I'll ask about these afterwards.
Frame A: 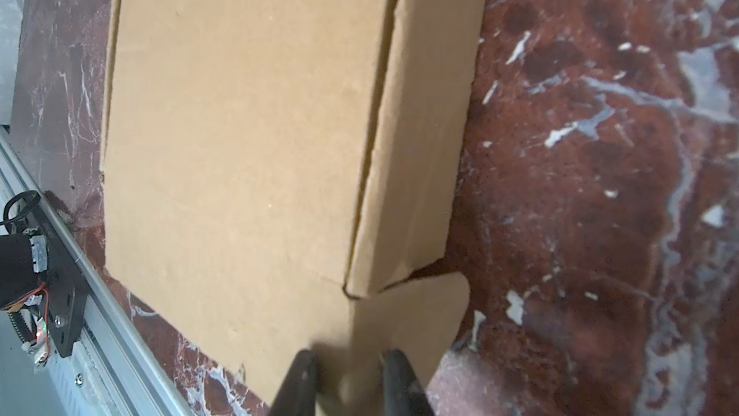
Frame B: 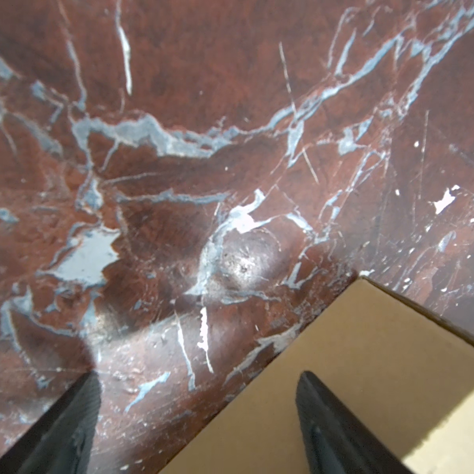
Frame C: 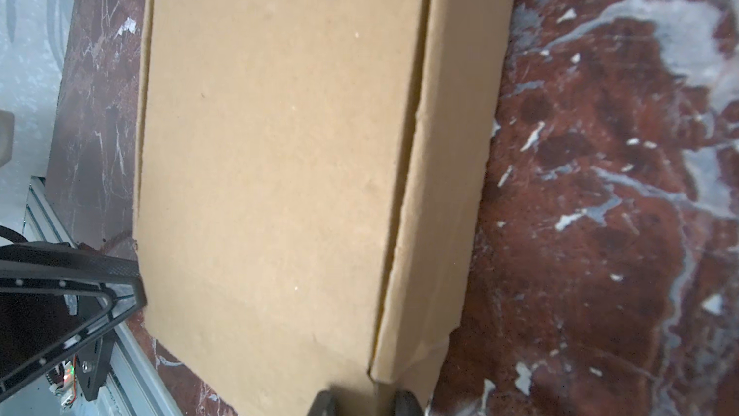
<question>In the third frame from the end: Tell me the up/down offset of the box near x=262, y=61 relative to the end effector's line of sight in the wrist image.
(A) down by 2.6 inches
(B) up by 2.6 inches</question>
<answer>B</answer>
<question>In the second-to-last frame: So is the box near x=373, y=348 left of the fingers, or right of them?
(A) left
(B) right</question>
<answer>B</answer>
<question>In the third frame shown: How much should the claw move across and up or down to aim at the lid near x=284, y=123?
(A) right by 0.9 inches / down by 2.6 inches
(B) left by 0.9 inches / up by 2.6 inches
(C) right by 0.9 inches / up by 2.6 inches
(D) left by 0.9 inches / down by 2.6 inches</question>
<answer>B</answer>
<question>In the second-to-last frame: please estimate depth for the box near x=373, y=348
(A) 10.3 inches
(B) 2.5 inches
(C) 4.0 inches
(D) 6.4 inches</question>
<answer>C</answer>
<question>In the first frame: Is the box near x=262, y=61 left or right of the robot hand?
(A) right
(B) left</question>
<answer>B</answer>
